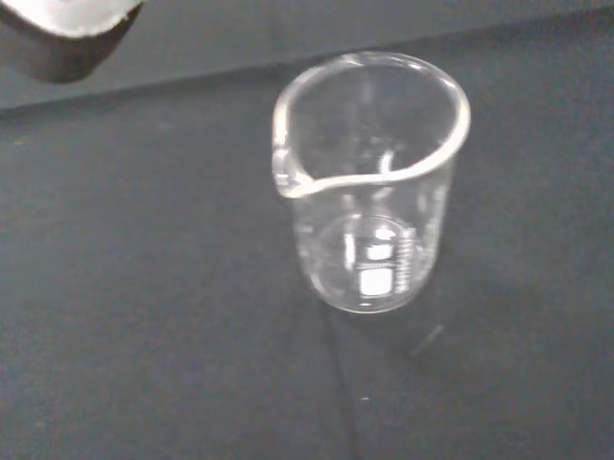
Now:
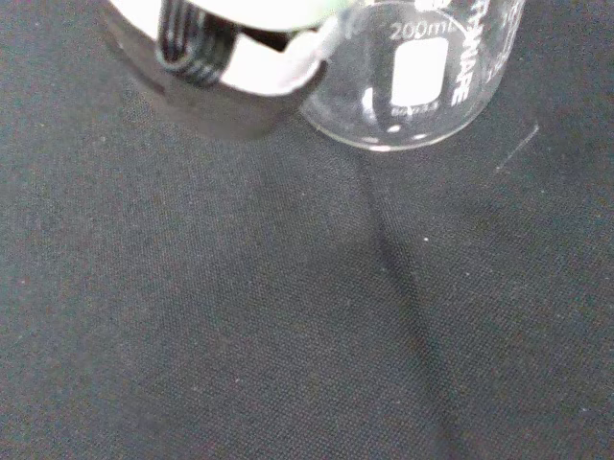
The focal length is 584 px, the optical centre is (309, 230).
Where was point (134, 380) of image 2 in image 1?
out of view
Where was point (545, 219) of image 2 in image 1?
[439, 389]
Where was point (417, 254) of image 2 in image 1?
[360, 408]
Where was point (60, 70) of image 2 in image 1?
[150, 270]
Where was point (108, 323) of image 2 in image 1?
[175, 443]
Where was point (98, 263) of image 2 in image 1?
[170, 403]
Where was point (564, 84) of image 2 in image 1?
[460, 298]
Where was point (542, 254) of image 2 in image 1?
[435, 412]
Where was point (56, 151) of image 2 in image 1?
[146, 327]
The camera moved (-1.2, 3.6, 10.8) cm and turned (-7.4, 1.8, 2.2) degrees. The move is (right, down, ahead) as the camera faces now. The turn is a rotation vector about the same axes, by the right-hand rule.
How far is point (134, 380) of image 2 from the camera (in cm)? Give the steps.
In image 1: out of view, so can't triangulate
Depth ≈ 13.9 cm
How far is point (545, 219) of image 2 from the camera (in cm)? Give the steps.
In image 1: (439, 389)
Lens distortion: small
With the camera's turn undone = (439, 389) rotated by (7.4, -1.8, -2.2) degrees = (421, 305)
Parallax in x = 421 - 545 = -124 px
Pixels from centre = 421 - 309 = 112 px
Depth = (focal length × move right - pixels from centre × move ahead) / parallax = (584 × (-1.2) - 112 × 10.8) / (-124) = (-700.8 - 1209.6) / (-124) = -1910.4 / (-124) = 15.4 cm
